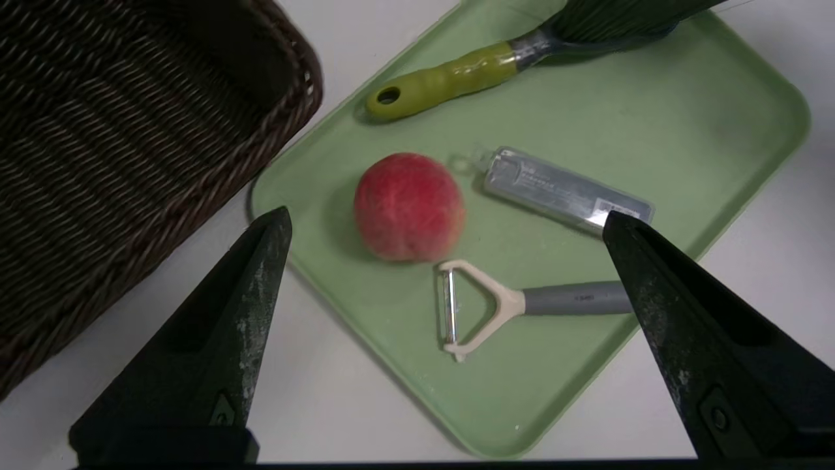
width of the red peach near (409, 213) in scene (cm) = 6.8
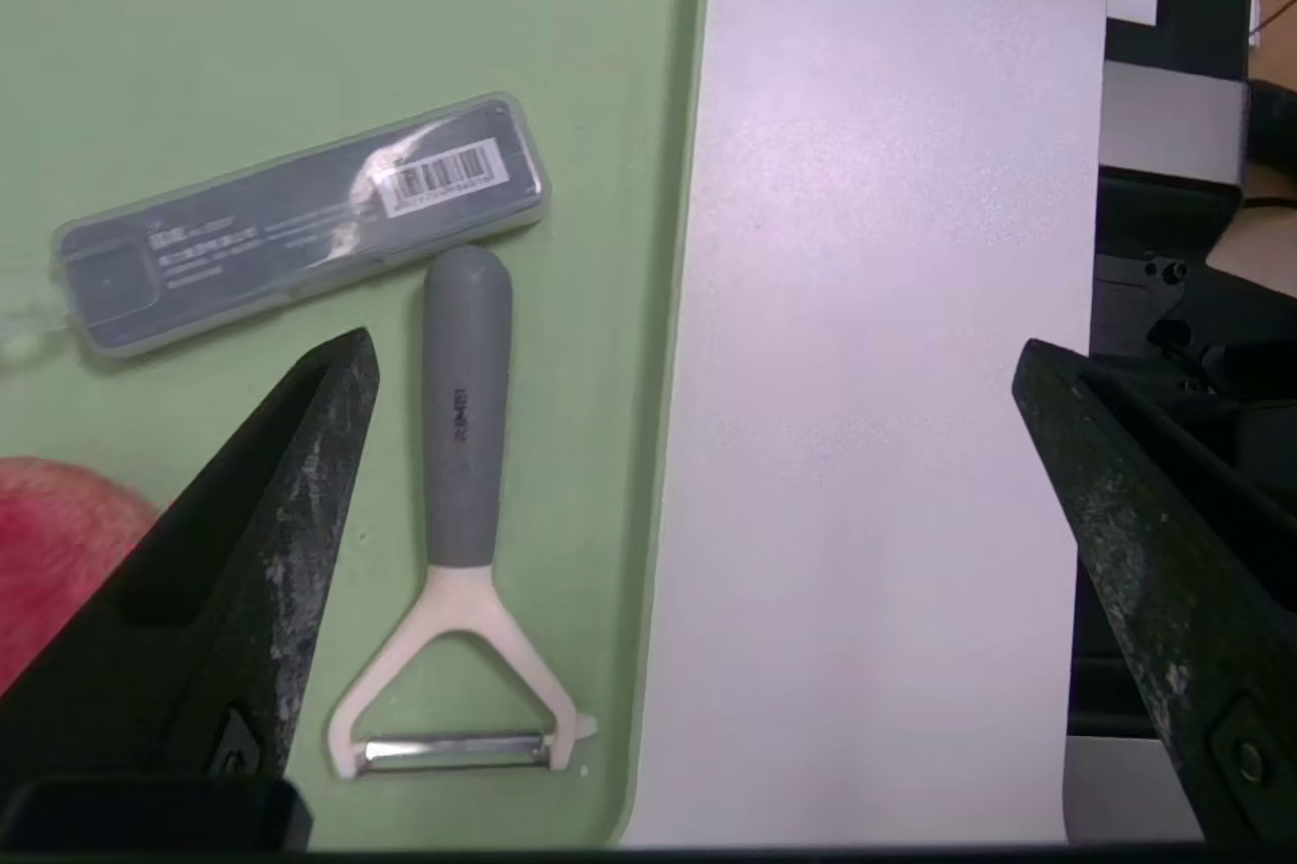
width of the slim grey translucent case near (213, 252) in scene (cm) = 3.6
